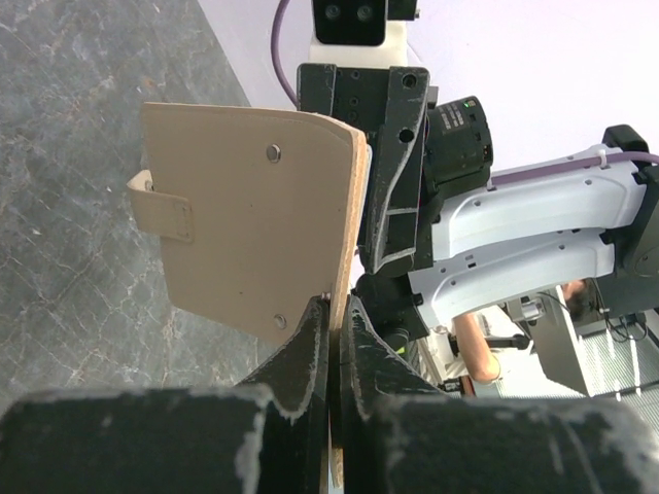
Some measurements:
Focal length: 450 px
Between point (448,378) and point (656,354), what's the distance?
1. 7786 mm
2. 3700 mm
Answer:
2.
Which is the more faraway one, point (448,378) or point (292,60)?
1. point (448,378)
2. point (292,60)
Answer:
1.
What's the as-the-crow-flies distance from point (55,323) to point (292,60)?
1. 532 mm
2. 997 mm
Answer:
1.
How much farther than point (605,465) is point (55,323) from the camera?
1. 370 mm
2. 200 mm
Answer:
2.
